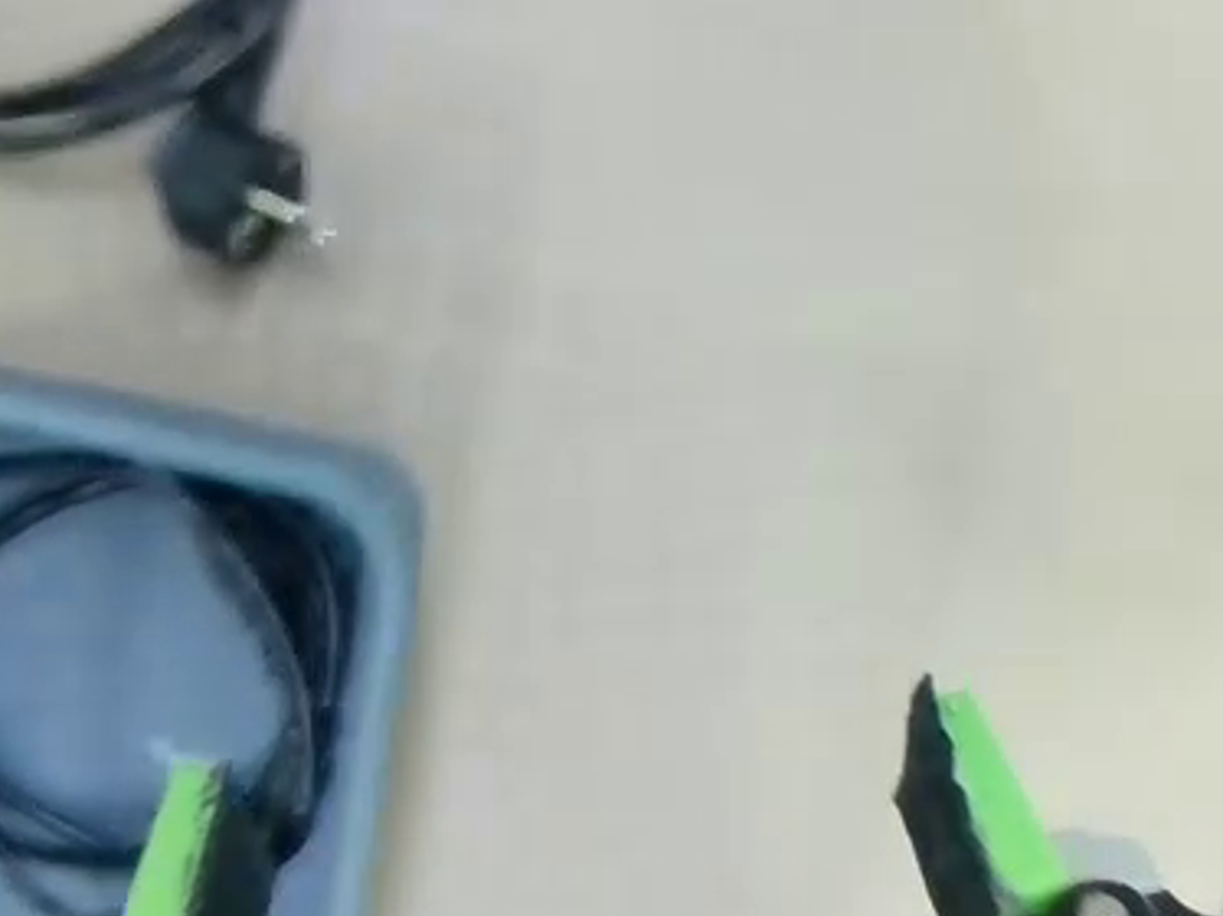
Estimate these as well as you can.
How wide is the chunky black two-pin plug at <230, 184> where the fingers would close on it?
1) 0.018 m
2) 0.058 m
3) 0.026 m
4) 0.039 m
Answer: 4
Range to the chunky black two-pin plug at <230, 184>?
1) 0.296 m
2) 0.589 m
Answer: 1
